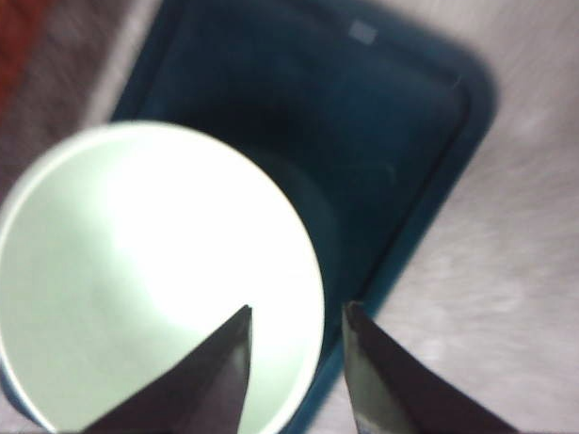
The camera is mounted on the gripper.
| distance camera to the point at (241, 302) | 20.6 centimeters |
| camera depth of the point at (522, 217) | 19.3 centimeters |
| farther-by the point at (332, 385) vs the point at (13, 298) | 4.1 centimeters |
| direct distance the point at (522, 217)–the point at (122, 200) | 17.8 centimeters |
